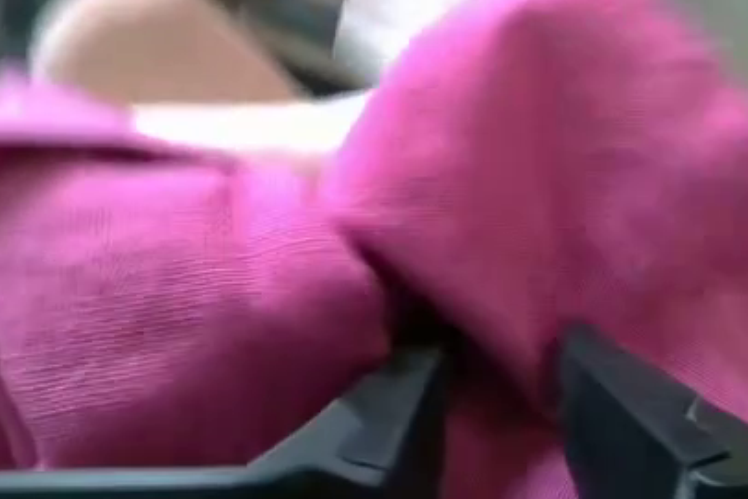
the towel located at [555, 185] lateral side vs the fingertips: right
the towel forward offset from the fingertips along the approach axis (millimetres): 14
